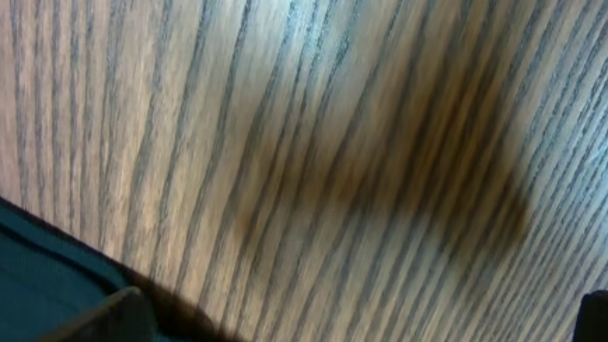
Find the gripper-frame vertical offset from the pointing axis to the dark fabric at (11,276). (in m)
0.03 down
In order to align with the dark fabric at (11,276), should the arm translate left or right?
left
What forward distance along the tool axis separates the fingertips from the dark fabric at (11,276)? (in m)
0.04
